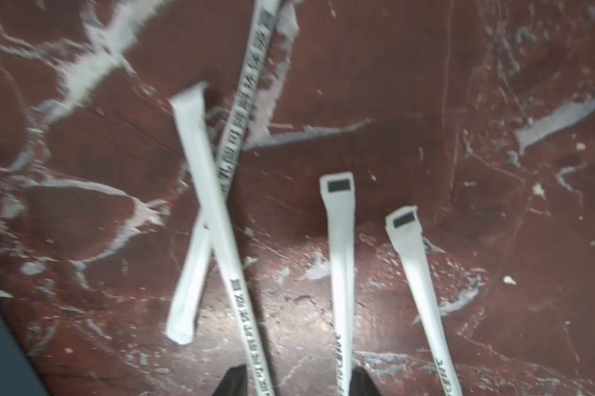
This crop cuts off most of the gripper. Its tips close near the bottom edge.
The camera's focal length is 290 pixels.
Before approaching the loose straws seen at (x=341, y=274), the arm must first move 21 mm right and 1 mm up.
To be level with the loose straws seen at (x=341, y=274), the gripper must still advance 53 mm.
